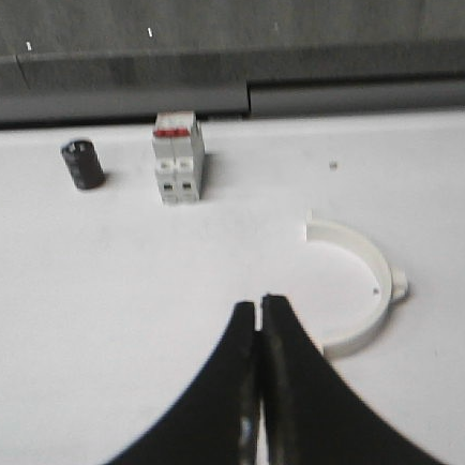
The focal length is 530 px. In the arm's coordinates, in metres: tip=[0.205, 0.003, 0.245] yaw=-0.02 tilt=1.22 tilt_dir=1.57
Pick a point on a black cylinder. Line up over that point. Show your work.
Black cylinder: pixel (80, 156)
Going straight down, the gripper lands: below the picture
Gap right in the picture ≈ -0.179 m
Gap up in the picture ≈ 0.330 m
Picture right, in the arm's axes = (cos(yaw), sin(yaw)) = (cos(-0.02), sin(-0.02)) = (1.000, -0.020)
Picture up, in the arm's axes = (-sin(yaw), cos(yaw)) = (0.020, 1.000)
Move = gap right * picture right + gap up * picture up = -0.179 * (1.000, -0.020) + 0.330 * (0.020, 1.000) = (-0.172, 0.334) m
Goal = tip + move = (0.205, 0.003) + (-0.172, 0.334) = (0.033, 0.337) m
Distance to move = sqrt((-0.172)^2 + 0.334^2) = 0.376 m
Lined up already (within 0.02 m)? 0.376 >= 0.02, so no
